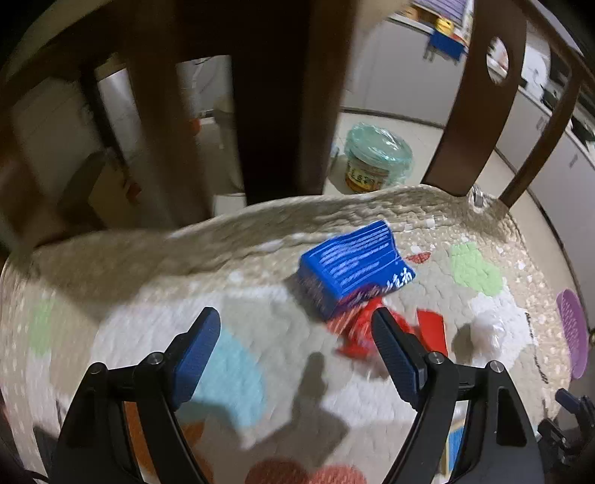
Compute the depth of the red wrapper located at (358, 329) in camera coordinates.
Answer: 15.9 centimetres
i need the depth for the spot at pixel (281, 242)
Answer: 20.9 centimetres
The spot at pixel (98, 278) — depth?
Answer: 17.3 centimetres
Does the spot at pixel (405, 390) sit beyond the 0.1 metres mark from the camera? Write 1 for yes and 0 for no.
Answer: 0
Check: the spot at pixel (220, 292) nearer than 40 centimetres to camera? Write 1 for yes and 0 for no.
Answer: 1
